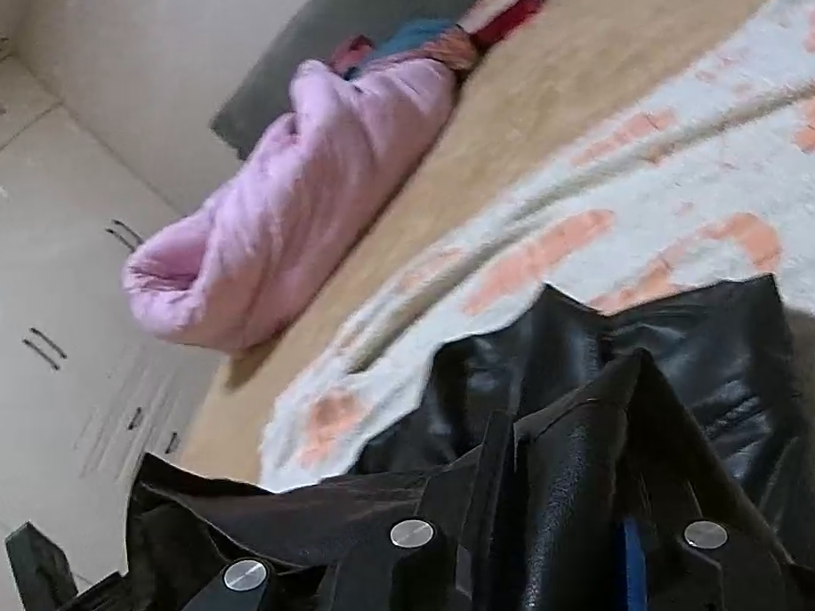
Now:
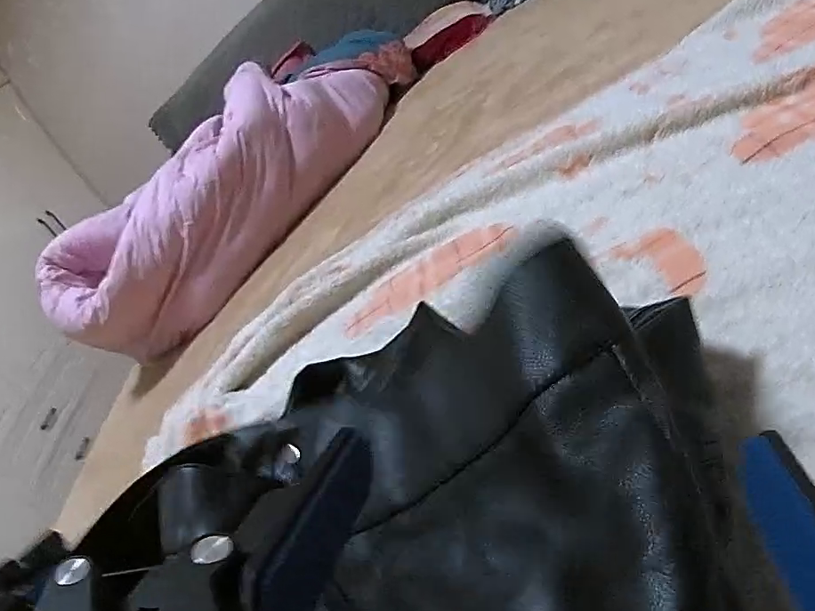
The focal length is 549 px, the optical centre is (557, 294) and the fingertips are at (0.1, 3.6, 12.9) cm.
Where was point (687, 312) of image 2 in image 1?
[772, 285]
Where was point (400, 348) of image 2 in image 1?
[534, 325]
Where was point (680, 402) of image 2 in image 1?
[772, 352]
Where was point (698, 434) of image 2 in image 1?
[785, 374]
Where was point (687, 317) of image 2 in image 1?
[773, 289]
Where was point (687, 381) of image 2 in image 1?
[776, 337]
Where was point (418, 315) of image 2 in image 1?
[544, 295]
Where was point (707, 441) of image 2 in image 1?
[791, 379]
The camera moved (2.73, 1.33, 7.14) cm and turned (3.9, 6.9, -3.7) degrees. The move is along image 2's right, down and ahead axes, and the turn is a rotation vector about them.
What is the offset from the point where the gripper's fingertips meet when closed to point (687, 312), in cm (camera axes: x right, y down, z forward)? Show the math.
Same point in image 1: (772, 285)
Lens distortion: small
With the camera's turn undone = (772, 285) rotated by (-3.9, -6.9, 3.7) degrees = (698, 333)
Shift in y = 333 − 312 = 21 px
Pixels from centre = 333 − 294 = 39 px
Depth = (focal length × move down − pixels from centre × move ahead) ÷ shift = (549 × 1.33 − 39 × 7.14) ÷ 21 = (730.17 − 278.46) ÷ 21 = 451.71 ÷ 21 = 21.5 cm
Right of the camera = (x − centre x) × depth ÷ focal length = (687 − 557) × 21.5 ÷ 549 = 5.1 cm
Down from the camera = (y − centre y) × depth ÷ focal length = (312 − 294) × 21.5 ÷ 549 = 0.7 cm
From the fingertips = (right, down, depth) − fingertips = (5.1, 0.7, 21.5) − (0.1, 3.6, 12.9) = (5.0, -2.9, 8.6) cm
Would closing now pinch that exact spot? no
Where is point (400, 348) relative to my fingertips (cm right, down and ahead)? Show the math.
Same point in image 1: (534, 325)
Lens distortion: too large to triangulate
Estimated depth ≈ 35.9 cm
Right of the camera ≈ -10.6 cm
Down from the camera ≈ 3.6 cm
From the fingertips = (right, down, depth) − fingertips = (-10.6, 3.6, 35.9) − (0.1, 3.6, 12.9) = (-10.7, 0.0, 23.0) cm
Would closing now pinch that exact spot? no
